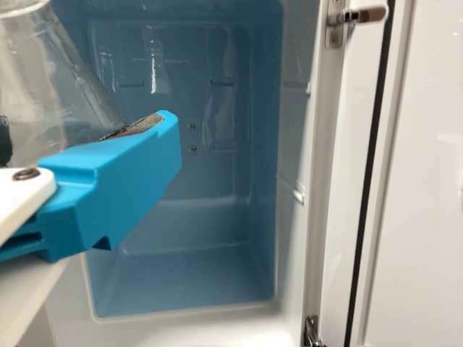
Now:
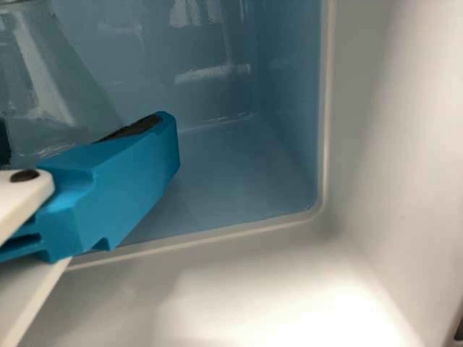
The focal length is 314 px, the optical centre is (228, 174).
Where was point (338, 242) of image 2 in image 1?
[280, 314]
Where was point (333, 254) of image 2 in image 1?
[277, 319]
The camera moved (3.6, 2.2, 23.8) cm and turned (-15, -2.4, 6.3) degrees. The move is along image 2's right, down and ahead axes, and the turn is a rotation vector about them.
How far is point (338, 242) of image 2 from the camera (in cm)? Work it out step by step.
In image 1: (280, 314)
Lens distortion: small
Corrected for the turn = (280, 314) rotated by (15, 2.4, -6.3) degrees = (299, 218)
Parallax in x = 299 - 338 = -39 px
Pixels from centre = 299 - 228 = 71 px
Depth = (focal length * move right - pixels from centre * move ahead) / parallax = (314 * 3.6 - 71 * 23.8) / (-39) = (1130.4 - 1689.8) / (-39) = -559.4 / (-39) = 14.3 cm
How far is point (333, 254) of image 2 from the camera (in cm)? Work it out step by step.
In image 1: (277, 319)
Lens distortion: small
Corrected for the turn = (277, 319) rotated by (15, 2.4, -6.3) degrees = (297, 223)
Parallax in x = 297 - 333 = -36 px
Pixels from centre = 297 - 228 = 69 px
Depth = (focal length * move right - pixels from centre * move ahead) / parallax = (314 * 3.6 - 69 * 23.8) / (-36) = (1130.4 - 1642.2) / (-36) = -511.8 / (-36) = 14.2 cm
